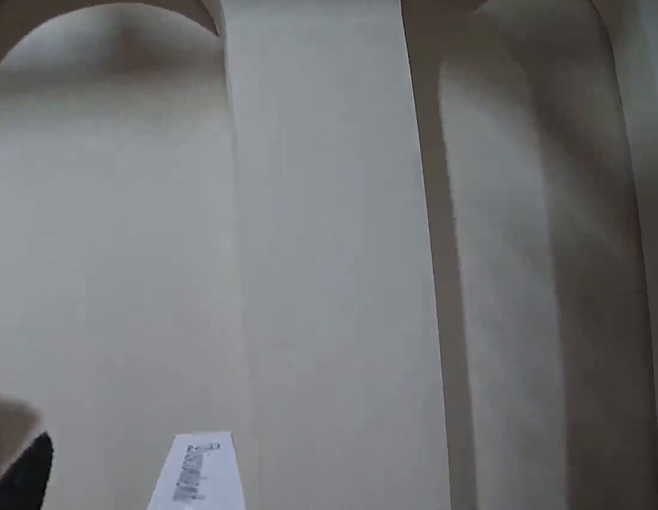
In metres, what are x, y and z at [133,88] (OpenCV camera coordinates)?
(-0.569, -0.512, 1.739)

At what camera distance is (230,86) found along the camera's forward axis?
1.602m

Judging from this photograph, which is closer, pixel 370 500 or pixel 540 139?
pixel 370 500

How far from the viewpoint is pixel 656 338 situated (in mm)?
1893

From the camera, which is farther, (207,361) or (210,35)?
(210,35)

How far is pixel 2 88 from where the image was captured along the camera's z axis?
1667 millimetres

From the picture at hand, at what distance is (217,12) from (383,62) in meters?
0.488

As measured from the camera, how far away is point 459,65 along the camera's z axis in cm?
194.7

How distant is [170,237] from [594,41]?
5.067 feet

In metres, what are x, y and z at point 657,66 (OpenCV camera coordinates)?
(1.011, -0.588, 1.858)

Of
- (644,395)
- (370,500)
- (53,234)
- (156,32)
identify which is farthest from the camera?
(644,395)

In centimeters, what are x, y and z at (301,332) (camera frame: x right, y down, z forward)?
(-6.2, 19.7, 154.5)

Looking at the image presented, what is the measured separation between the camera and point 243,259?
1558 mm

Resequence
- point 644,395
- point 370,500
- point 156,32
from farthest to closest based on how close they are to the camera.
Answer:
point 644,395, point 156,32, point 370,500

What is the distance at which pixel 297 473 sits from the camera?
4.893 ft

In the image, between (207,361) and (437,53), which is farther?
(437,53)

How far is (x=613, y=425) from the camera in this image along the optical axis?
1.872 metres

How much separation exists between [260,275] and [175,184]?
41.6 cm

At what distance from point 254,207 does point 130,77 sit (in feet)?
1.956

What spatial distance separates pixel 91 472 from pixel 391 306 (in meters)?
0.984

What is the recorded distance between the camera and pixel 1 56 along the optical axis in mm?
1680

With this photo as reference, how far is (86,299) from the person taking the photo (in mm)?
1622

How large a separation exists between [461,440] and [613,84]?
4.197ft
